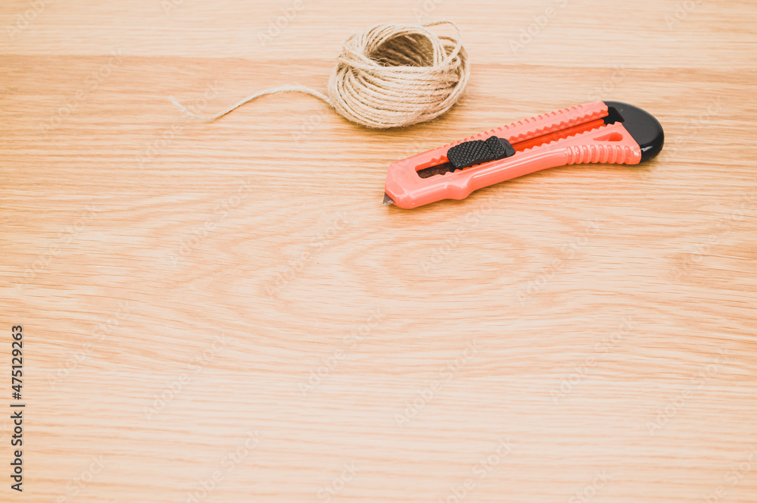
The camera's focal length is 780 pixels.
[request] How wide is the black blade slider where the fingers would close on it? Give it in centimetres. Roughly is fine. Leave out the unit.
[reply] 1
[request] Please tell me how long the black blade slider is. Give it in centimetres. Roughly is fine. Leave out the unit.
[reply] 3
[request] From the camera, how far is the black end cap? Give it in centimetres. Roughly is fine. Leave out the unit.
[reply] 38
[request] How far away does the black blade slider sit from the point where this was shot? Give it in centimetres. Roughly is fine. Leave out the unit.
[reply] 36
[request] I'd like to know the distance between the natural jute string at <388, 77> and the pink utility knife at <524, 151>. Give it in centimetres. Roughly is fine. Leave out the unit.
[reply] 7
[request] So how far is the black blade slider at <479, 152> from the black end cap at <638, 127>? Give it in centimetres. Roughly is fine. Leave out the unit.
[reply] 8
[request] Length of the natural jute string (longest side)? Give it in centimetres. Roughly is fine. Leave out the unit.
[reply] 14
